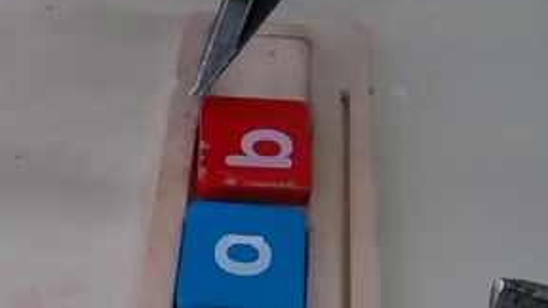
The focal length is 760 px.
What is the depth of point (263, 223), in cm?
19.5
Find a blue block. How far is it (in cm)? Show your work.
Pixel: (240, 274)
Opposite edges: (181, 258), (306, 268)
Size in the image = sqrt((306 - 181)^2 + (268 - 258)^2) = 125 px
Physical size ≈ 3.1 cm
Depth = focal length * physical size / size in the image = 760 * 3.1 / 125 = 18.8 cm
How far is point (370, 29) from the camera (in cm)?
25.0
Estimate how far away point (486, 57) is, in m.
0.243
